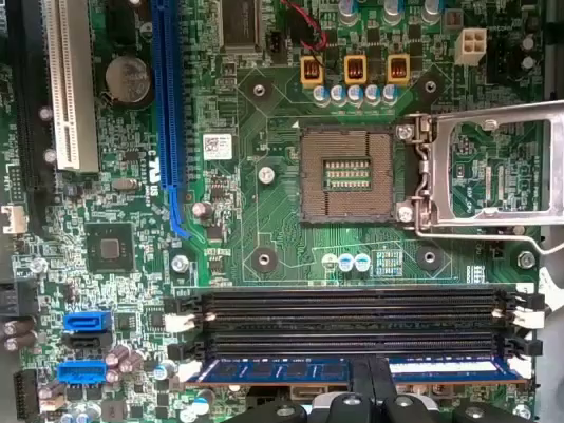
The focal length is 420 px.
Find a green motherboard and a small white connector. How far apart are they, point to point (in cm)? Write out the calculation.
Green motherboard: at (109, 252), depth ≈ 19.2 cm
Small white connector: at (472, 41), depth ≈ 16.7 cm
Difference across the image ≈ 18.1 cm
Depth difference = 19.2 − 16.7 = 2.5 cm
Distance = √(difference across the image² + depth difference²) = √(18.1² + 2.5²) = 18.3 cm
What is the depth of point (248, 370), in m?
0.18
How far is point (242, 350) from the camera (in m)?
0.19
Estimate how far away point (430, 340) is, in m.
0.19
